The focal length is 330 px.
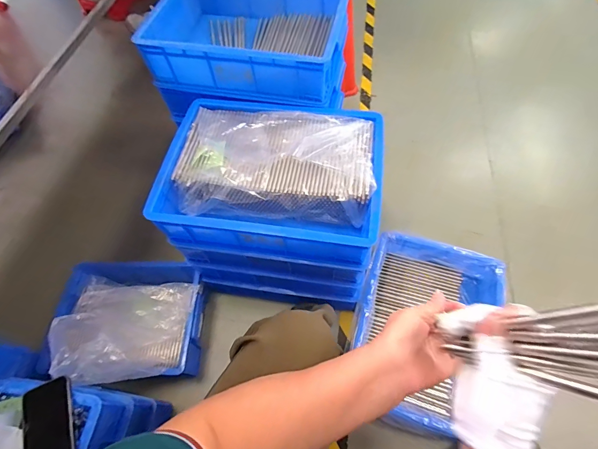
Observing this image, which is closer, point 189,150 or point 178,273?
point 189,150

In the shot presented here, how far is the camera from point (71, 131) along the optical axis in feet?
4.658

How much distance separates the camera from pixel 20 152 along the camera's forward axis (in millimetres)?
1220

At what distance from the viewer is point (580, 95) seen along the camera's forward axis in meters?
1.294

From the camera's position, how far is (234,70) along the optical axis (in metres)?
0.685

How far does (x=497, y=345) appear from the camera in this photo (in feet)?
0.961

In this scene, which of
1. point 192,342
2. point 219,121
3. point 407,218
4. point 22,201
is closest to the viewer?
point 219,121

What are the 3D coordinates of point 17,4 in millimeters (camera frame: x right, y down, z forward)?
(-1602, -1255, 1864)

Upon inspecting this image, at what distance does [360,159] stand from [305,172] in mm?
106

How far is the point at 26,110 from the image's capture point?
116.2 cm

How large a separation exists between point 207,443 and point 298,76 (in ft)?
1.998

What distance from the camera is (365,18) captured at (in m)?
1.483

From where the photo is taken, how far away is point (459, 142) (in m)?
1.131

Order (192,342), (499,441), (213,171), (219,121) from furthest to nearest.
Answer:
(192,342) → (219,121) → (213,171) → (499,441)

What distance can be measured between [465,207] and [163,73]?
909 mm

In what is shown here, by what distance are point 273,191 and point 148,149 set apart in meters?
0.872

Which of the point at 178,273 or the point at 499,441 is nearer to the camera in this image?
the point at 499,441

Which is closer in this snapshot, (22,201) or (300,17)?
(300,17)

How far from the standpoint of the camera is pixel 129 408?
24.14 inches

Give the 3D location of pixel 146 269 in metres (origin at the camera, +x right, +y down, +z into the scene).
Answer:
(-0.387, 0.114, 0.848)

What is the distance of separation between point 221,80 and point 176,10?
215mm

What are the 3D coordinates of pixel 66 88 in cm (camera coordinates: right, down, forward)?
(-92.3, -54.4, 131.0)

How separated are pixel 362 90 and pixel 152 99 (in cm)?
79.9
